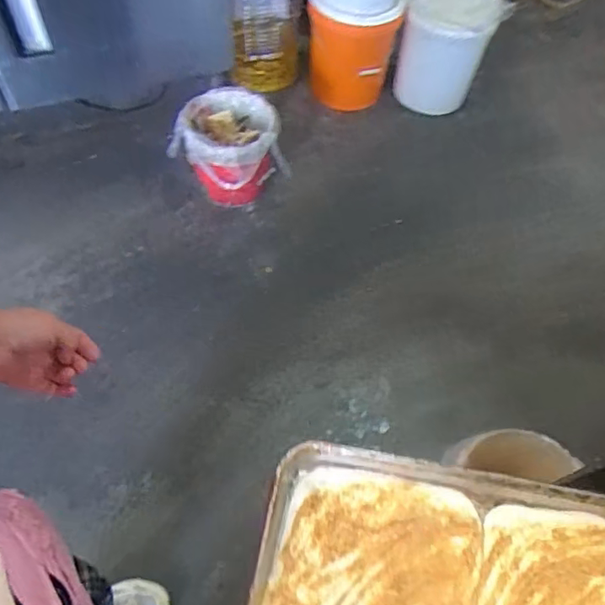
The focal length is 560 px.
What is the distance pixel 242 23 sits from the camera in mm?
1827

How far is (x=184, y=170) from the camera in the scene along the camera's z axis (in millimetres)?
1756

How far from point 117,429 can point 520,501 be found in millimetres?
1027

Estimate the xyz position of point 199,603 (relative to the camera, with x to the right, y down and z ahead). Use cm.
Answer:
(-22.0, 64.2, 118.6)

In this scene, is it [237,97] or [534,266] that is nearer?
[237,97]

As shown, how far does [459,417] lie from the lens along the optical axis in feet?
4.58

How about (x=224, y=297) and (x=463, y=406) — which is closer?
(x=463, y=406)

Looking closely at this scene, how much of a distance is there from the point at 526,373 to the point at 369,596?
115.3cm

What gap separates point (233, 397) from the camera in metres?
1.43

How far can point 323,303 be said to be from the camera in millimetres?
1612

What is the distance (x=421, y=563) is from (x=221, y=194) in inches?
55.28

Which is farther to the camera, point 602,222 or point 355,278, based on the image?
point 602,222

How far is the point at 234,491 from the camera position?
50.34 inches

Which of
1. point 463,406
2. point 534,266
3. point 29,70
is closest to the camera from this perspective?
point 463,406

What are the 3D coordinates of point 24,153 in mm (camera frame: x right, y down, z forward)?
(-909, -485, 1816)

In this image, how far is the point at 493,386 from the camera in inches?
57.64

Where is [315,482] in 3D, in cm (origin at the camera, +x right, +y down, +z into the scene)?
(1.3, 17.6, 54.5)

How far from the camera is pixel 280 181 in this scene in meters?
1.77

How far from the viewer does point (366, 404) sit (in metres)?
1.43

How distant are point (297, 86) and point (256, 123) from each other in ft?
1.38

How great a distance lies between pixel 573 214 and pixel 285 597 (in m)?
1.79

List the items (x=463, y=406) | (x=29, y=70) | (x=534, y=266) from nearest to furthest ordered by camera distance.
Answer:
(x=463, y=406) → (x=29, y=70) → (x=534, y=266)

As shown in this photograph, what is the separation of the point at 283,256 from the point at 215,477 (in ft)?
2.25
